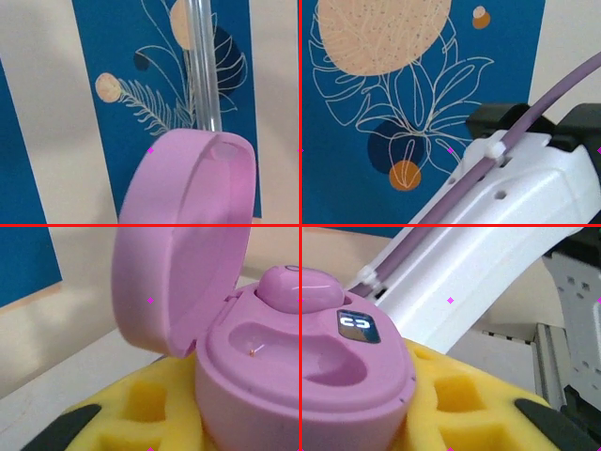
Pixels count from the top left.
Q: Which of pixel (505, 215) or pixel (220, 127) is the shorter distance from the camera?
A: Pixel (505, 215)
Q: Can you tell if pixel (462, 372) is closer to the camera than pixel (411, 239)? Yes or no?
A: Yes
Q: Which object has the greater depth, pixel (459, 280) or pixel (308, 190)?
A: Pixel (308, 190)
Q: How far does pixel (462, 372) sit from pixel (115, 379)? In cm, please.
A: Around 63.9 centimeters
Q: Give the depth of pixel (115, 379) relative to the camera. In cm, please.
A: Around 57.8 centimeters
